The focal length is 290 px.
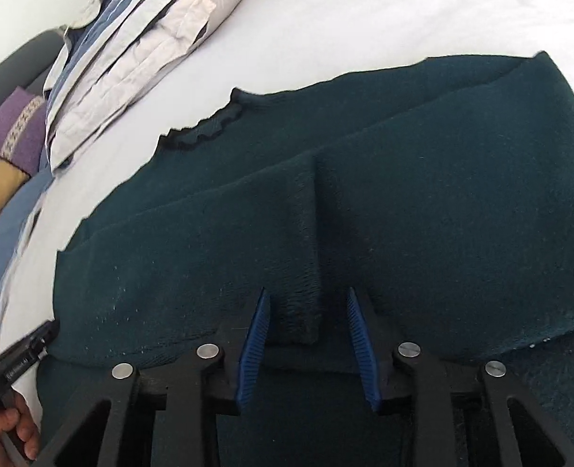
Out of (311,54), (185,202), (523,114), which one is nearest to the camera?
(523,114)

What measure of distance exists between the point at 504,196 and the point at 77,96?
0.907 meters

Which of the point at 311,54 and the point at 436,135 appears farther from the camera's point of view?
the point at 311,54

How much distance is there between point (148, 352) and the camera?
0.149 meters

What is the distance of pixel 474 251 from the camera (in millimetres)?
99

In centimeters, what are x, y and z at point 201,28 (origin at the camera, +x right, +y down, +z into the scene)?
(-18.4, -41.0, 47.3)

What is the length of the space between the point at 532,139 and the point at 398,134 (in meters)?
0.072

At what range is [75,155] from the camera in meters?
0.643

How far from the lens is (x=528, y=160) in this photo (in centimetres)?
9.7

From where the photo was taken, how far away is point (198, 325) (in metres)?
0.143

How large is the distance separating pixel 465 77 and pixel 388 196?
10.2 cm

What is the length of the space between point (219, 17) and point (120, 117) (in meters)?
0.321

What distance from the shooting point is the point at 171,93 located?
1.394 feet

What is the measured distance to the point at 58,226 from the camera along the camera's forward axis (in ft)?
1.399

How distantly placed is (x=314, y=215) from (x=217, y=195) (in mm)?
72

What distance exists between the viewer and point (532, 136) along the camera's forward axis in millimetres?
98

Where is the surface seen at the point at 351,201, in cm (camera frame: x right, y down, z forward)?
(3.1, -1.5, 13.8)

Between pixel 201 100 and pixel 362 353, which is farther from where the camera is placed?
pixel 201 100

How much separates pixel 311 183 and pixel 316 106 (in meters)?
0.077

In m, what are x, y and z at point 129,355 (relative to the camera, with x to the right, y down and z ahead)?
(-0.101, 0.077, 0.156)

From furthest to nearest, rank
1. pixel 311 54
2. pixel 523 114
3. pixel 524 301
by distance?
pixel 311 54 > pixel 523 114 > pixel 524 301

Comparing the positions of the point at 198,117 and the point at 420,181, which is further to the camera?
the point at 198,117

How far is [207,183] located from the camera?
0.205 m
